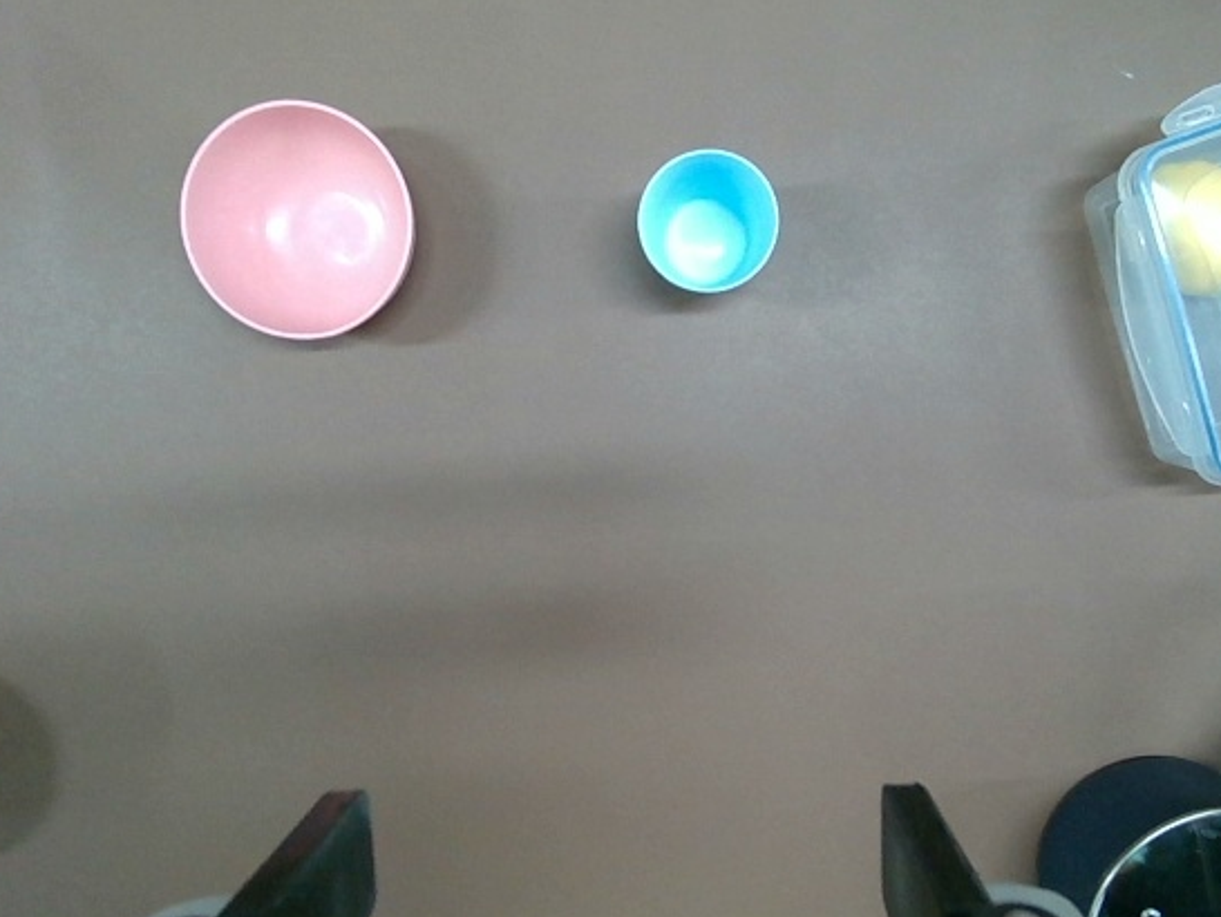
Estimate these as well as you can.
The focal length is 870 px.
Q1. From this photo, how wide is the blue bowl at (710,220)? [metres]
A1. Somewhere near 0.081 m.

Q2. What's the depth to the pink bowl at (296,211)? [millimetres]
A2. It's about 535 mm away.

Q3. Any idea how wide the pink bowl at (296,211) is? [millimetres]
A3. 133 mm wide.

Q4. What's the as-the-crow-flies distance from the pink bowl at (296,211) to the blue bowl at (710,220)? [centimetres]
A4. About 25.8 cm apart.

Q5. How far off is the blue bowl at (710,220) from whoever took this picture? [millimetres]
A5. It's roughly 544 mm from the lens.

